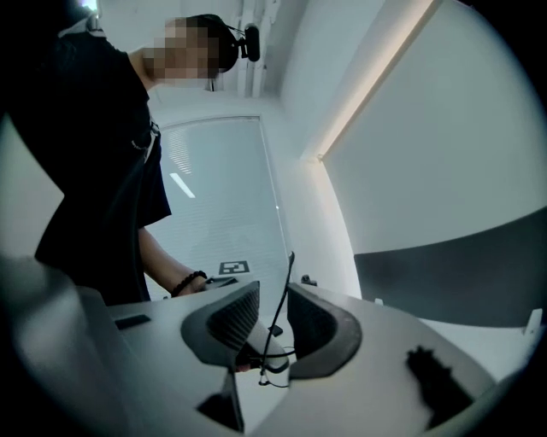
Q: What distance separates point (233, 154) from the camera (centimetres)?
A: 89.8 cm.
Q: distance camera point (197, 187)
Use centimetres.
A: 78.2 cm.
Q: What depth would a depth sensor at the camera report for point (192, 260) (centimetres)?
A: 67.5 cm.
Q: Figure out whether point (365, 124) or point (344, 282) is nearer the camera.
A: Point (365, 124).
